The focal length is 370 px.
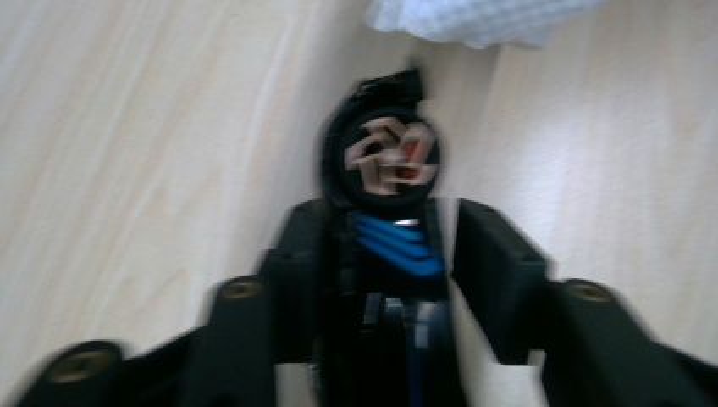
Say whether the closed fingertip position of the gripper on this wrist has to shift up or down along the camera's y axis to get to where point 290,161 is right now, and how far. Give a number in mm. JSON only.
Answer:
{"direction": "up", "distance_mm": 24}

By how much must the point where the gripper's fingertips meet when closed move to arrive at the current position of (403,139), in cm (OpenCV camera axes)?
(0.2, -2.3, -2.2)

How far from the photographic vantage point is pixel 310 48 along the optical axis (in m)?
0.156

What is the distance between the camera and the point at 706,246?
121 millimetres

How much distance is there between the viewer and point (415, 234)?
8.9 cm

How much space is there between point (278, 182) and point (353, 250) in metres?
0.068

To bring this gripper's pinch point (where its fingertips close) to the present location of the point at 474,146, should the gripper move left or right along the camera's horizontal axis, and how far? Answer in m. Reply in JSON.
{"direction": "right", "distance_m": 0.034}

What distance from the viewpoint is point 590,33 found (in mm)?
141

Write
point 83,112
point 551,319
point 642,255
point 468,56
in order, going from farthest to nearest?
point 83,112
point 468,56
point 642,255
point 551,319

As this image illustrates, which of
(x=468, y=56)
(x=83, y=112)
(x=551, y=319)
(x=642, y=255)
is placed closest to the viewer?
(x=551, y=319)

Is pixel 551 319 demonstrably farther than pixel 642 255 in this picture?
No

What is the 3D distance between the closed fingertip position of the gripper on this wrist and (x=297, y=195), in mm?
47

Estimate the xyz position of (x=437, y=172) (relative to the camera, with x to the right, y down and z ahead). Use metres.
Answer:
(0.019, -0.008, 0.091)

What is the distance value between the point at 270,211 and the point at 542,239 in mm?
101

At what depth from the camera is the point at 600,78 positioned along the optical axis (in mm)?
137

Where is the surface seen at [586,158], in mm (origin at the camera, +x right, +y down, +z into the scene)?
(82, -16, 132)

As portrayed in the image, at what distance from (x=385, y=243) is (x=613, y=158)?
0.323 ft

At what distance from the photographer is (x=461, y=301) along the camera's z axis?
111 millimetres

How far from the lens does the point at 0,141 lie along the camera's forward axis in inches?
6.66

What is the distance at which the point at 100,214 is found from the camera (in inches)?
6.10

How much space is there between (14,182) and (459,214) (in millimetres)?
194

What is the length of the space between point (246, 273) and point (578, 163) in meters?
0.130

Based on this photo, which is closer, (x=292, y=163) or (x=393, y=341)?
(x=393, y=341)

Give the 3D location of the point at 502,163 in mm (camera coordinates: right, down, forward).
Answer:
(53, -15, 136)

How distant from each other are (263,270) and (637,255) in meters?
0.124

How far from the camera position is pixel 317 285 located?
78mm

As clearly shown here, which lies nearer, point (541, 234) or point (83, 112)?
point (541, 234)
